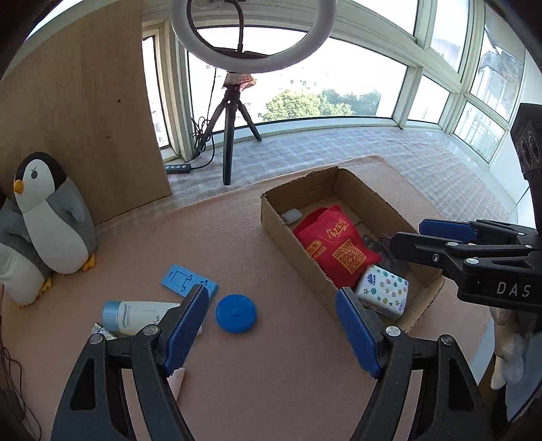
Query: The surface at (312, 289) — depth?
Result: 27.0 centimeters.
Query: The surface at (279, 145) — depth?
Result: 50.2 centimeters.
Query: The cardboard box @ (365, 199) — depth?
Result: 32.7 centimeters.
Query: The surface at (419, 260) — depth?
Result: 10.9 centimeters.
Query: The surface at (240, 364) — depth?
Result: 20.6 centimeters.
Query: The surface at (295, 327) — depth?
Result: 23.8 centimeters.
